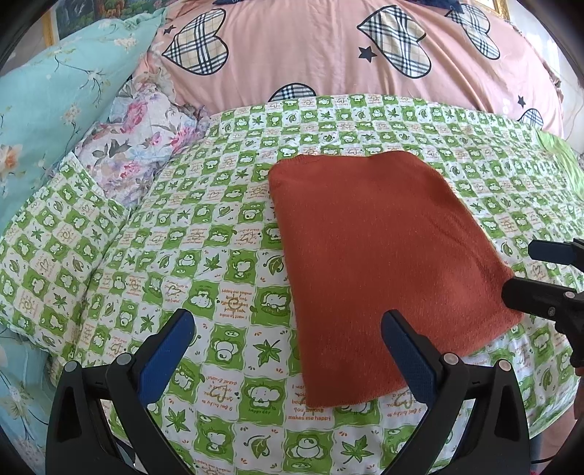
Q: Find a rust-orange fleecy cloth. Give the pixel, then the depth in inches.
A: (383, 263), 7.8 inches
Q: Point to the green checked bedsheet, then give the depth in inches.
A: (204, 225), 12.6 inches
